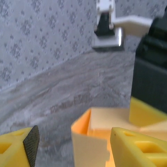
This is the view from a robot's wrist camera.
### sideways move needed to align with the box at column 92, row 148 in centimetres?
2.1 centimetres to the right

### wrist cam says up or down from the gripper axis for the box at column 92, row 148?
Down

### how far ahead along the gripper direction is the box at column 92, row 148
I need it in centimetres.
3.4 centimetres

